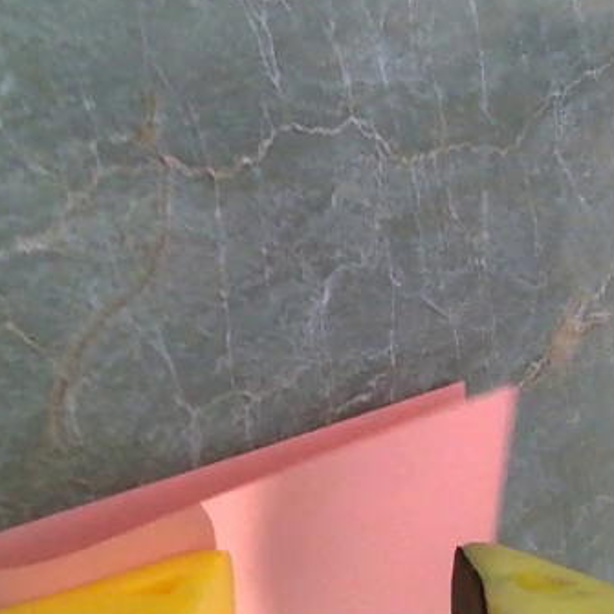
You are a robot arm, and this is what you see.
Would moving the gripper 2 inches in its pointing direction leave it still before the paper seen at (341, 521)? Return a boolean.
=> false
